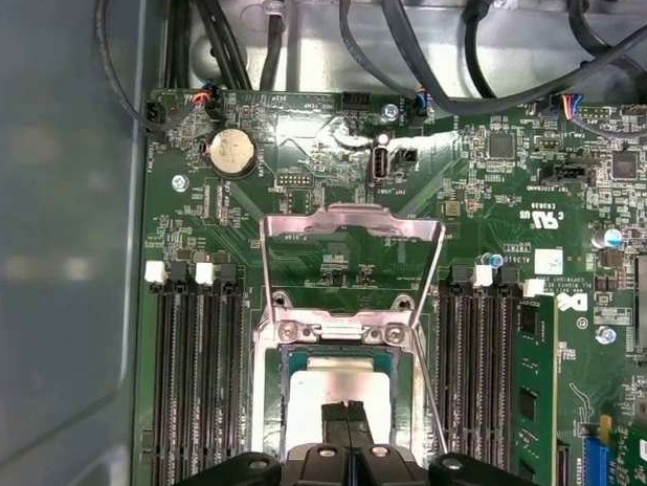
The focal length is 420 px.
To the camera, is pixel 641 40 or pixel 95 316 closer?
pixel 95 316

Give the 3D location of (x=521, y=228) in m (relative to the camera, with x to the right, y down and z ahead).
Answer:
(0.091, -0.006, 0.190)

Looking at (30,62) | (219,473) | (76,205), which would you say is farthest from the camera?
(76,205)

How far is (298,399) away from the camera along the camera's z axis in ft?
0.573

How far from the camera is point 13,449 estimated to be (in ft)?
0.365

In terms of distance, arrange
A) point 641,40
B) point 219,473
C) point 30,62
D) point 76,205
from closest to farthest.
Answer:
point 219,473 → point 30,62 → point 76,205 → point 641,40

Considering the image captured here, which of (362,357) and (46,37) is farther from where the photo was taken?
(362,357)

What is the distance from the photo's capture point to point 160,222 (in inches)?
7.33

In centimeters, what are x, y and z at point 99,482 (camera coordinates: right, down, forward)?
(-8.8, 9.5, 16.0)

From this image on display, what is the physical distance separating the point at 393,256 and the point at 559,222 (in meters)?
0.079

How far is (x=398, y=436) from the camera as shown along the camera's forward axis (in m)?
0.177

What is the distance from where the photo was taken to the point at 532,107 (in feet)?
0.635

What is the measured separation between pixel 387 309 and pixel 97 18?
6.27 inches

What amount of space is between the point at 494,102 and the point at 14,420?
208 mm

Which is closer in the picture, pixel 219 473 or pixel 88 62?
pixel 219 473

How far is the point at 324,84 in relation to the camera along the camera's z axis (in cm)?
20.5

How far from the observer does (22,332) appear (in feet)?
0.373

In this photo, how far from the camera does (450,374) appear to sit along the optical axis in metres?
0.182

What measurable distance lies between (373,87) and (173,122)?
0.314ft

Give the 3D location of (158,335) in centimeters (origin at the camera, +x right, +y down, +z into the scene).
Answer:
(-7.2, 4.0, 17.9)

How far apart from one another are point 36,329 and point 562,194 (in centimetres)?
21.3

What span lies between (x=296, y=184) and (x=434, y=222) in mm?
74

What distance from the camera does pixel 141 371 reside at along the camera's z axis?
18.0 centimetres
